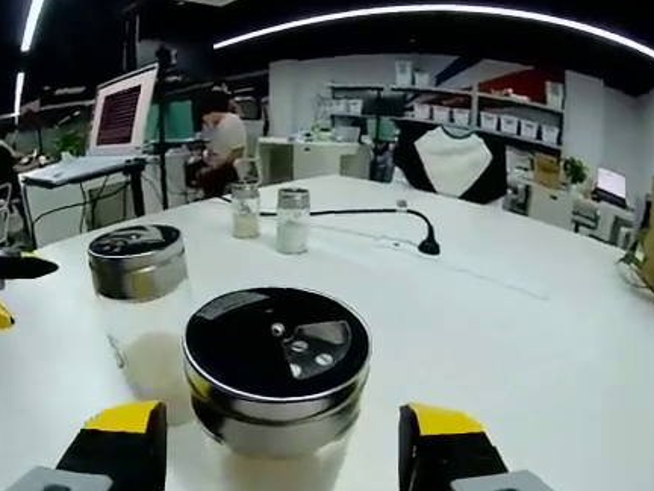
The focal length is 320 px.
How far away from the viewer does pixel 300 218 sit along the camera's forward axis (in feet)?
1.418

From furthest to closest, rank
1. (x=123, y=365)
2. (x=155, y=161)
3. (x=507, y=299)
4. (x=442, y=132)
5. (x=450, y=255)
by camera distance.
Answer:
(x=155, y=161) → (x=442, y=132) → (x=450, y=255) → (x=507, y=299) → (x=123, y=365)

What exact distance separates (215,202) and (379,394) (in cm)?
63.9

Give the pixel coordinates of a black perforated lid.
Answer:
(274, 408)

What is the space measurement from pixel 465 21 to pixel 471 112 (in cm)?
141.2

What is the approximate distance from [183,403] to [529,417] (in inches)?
9.88

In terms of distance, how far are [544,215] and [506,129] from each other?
237.3 centimetres

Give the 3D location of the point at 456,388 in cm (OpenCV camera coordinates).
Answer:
(10.6, 11.0, 22.0)

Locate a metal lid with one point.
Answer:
[141, 268]

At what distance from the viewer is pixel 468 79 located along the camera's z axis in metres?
4.206

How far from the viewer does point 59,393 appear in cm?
15.9

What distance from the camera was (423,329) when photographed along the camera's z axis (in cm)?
29.6

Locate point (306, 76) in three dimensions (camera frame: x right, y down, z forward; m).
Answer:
(-0.298, -3.229, 5.490)

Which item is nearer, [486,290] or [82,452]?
[82,452]

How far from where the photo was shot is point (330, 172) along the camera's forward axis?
3545mm

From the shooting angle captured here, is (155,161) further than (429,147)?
Yes

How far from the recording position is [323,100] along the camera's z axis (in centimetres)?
549.4

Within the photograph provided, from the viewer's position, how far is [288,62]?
18.180 ft

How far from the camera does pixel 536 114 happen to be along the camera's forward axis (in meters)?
3.590
